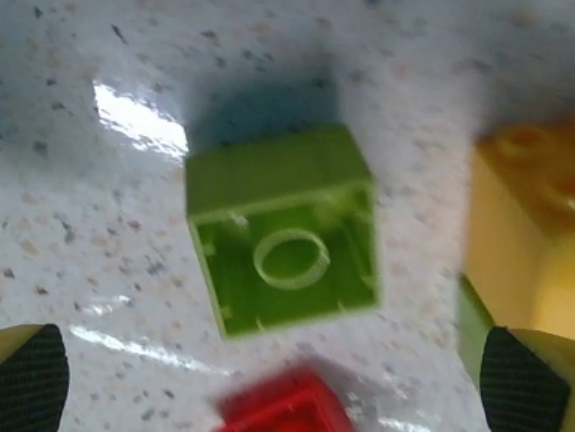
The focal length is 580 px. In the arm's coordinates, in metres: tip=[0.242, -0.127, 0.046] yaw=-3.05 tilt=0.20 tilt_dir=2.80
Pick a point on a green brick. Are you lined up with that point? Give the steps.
Green brick: at (281, 230)
Going straight down, the gripper lands at: (257, 281)
Gap right in the picture ≈ 0.005 m
Gap up in the picture ≈ 0.012 m
Picture right, in the arm's axes = (cos(yaw), sin(yaw)) = (cos(-3.05), sin(-3.05)) = (-0.996, -0.091)
Picture up, in the arm's axes = (-sin(yaw), cos(yaw)) = (0.091, -0.996)
Move = gap right × picture right + gap up × picture up = 0.005 × (-0.996, -0.091) + 0.012 × (0.091, -0.996) = (-0.004, -0.012) m
Goal = tip + move = (0.242, -0.127) + (-0.004, -0.012) = (0.238, -0.139) m
Distance to move = √((-0.004)² + (-0.012)²) = 0.013 m
Lined up (within 0.02 m)? 0.013 < 0.02, so yes
